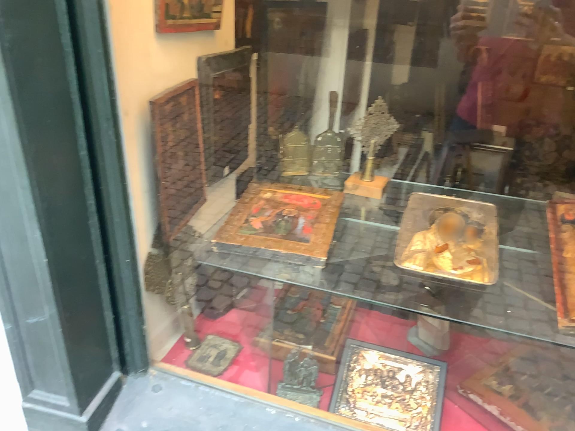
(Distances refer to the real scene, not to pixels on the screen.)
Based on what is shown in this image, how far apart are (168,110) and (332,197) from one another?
489 mm

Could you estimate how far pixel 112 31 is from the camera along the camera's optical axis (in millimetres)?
938

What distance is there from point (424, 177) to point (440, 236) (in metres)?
0.19

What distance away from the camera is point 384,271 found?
3.45 feet

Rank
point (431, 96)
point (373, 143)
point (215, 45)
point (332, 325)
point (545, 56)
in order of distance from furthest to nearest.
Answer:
point (215, 45)
point (332, 325)
point (373, 143)
point (431, 96)
point (545, 56)

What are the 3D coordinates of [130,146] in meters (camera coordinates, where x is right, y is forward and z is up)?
(-0.35, 1.08, 0.16)

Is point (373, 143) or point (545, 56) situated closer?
point (545, 56)

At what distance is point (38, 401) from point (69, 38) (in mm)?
846

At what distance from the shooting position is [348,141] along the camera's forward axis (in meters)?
0.86

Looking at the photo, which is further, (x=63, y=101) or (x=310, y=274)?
(x=310, y=274)

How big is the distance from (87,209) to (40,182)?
0.16 meters

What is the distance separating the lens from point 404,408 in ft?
3.89

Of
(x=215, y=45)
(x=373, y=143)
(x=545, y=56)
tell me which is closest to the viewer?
(x=545, y=56)

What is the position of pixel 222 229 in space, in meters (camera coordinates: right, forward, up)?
(-0.14, 1.14, -0.03)

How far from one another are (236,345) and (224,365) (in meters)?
0.08

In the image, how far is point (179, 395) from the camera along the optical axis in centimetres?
122

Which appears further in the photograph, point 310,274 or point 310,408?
point 310,408

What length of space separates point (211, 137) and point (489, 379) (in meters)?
0.95

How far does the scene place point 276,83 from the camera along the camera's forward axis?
2.77ft

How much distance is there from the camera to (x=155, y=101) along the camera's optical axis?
1140mm

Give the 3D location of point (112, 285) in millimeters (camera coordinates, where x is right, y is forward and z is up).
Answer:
(-408, 1137, -166)

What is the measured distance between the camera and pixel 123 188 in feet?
3.55

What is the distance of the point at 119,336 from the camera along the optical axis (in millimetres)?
1207
